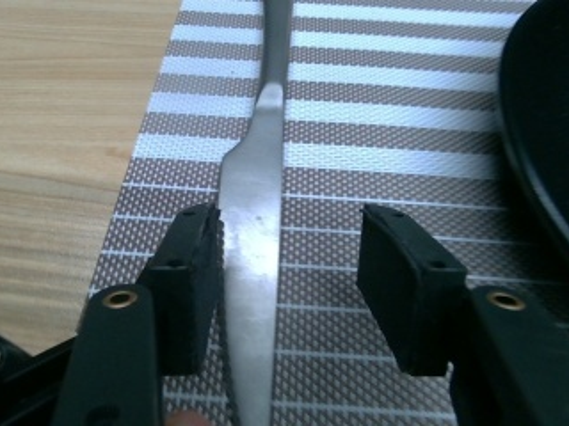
What's the distance from my viewpoint to the placemat at x=409, y=114? Report lengths in inches. Round it. Number only.
6
From where this photo was taken, how far away is the knife at x=253, y=205? Report lengths in inches. Round it. Number only.
5
